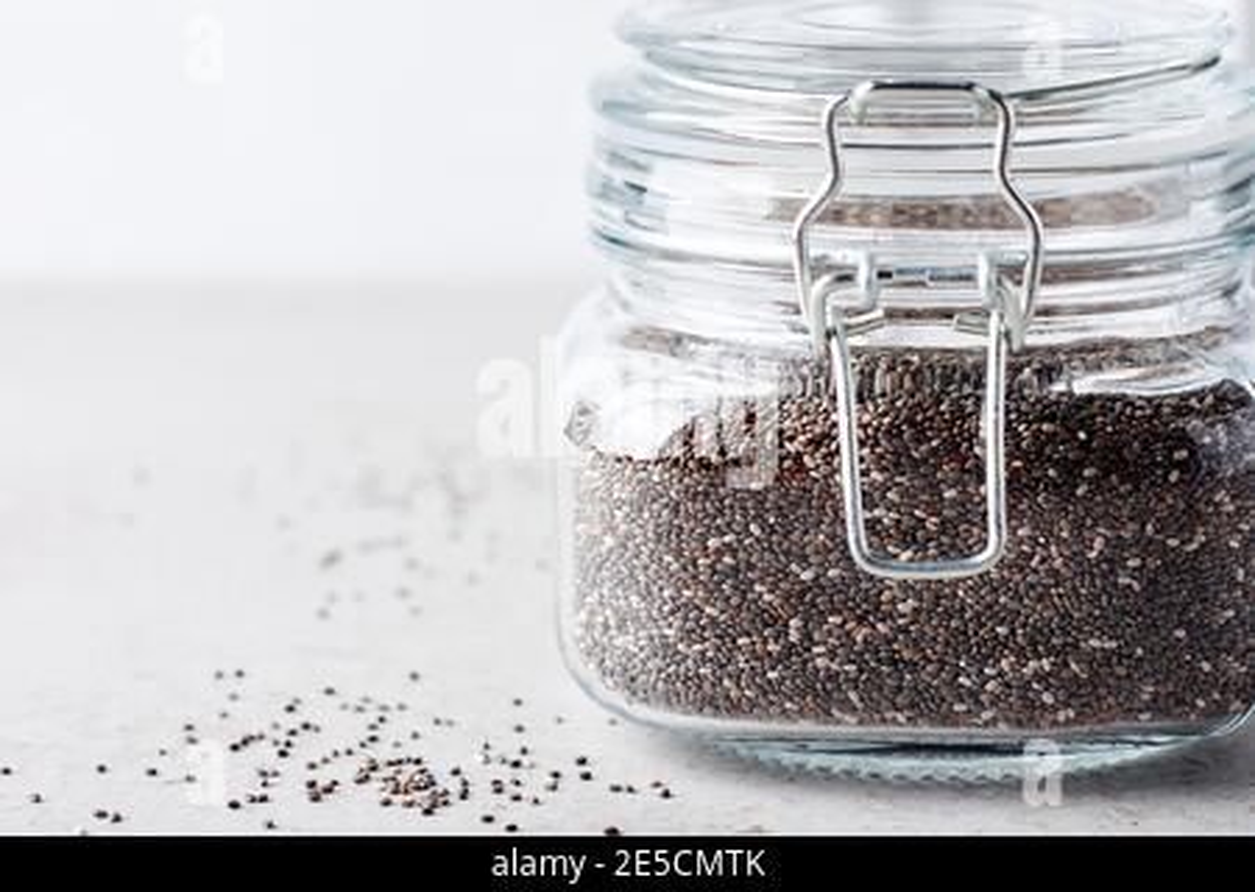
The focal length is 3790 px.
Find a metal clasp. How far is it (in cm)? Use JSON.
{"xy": [868, 316], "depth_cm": 50.0}
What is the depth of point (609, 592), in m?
0.53
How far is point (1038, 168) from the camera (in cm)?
50.8
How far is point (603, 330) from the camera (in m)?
0.55
